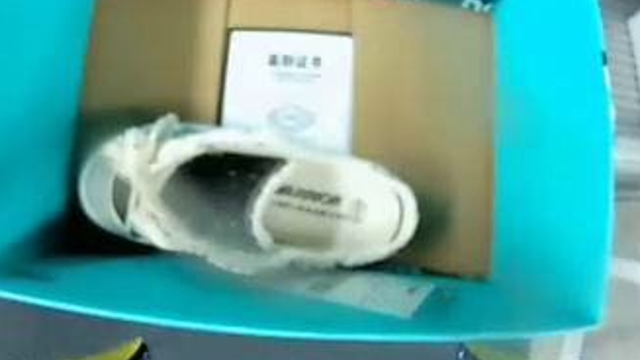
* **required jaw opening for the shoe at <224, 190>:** 8.6 cm
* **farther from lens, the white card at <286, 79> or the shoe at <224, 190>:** The white card
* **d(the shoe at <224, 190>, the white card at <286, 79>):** 11.7 cm
